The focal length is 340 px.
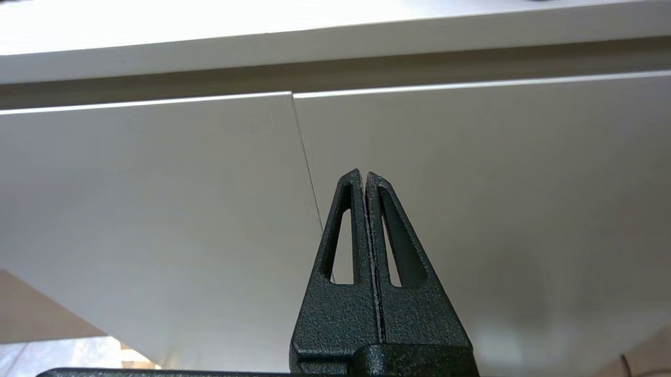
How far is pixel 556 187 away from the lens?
328 millimetres

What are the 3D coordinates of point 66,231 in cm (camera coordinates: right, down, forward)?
(-34.0, 4.8, 42.4)

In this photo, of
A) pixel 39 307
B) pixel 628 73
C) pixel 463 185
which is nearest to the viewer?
pixel 628 73

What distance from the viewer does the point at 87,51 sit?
0.253 m

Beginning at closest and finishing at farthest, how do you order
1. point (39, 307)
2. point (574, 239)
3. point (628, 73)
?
1. point (628, 73)
2. point (574, 239)
3. point (39, 307)

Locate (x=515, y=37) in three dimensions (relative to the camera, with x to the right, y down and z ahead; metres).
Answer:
(0.122, -0.107, 0.232)

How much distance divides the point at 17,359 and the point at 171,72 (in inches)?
57.59

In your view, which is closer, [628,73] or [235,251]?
[628,73]

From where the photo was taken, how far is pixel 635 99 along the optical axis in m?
0.258

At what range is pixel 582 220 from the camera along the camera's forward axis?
36.3 cm

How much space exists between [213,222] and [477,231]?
0.303 metres

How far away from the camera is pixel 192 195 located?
1.189ft

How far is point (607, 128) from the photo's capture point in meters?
0.278

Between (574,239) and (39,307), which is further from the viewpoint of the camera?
(39,307)

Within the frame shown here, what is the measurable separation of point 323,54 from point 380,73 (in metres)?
0.047

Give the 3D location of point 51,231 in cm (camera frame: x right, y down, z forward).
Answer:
(-36.1, 4.8, 42.6)

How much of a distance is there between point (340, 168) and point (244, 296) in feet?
1.044

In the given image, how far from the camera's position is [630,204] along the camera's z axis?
342 mm

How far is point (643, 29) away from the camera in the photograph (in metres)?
0.225

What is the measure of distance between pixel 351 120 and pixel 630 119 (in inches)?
8.82

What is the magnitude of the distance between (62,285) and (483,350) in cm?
75.3

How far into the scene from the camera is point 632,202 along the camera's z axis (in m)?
0.340

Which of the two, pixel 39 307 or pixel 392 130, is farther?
pixel 39 307
